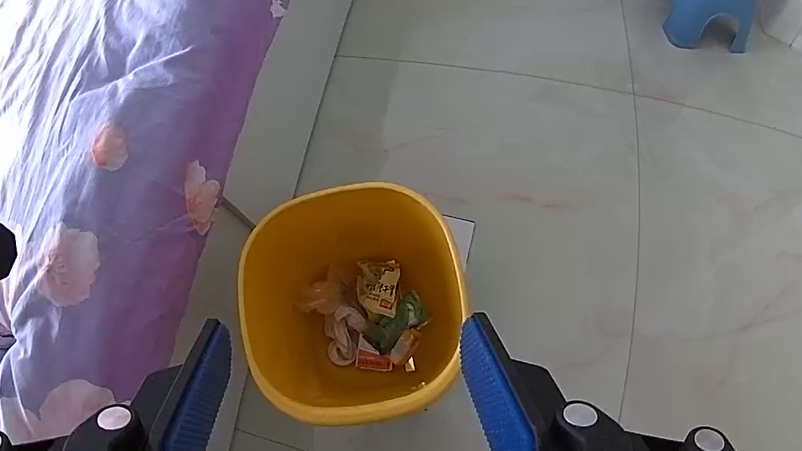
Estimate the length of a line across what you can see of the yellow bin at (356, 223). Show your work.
Physical size ≈ 22.6 cm
Edges: (333, 188), (372, 422)
Apparent size = sqrt((372 - 333)^2 + (422 - 188)^2) = 237 px
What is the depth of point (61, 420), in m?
0.344
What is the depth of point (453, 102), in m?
0.906
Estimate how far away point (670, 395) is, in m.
0.624
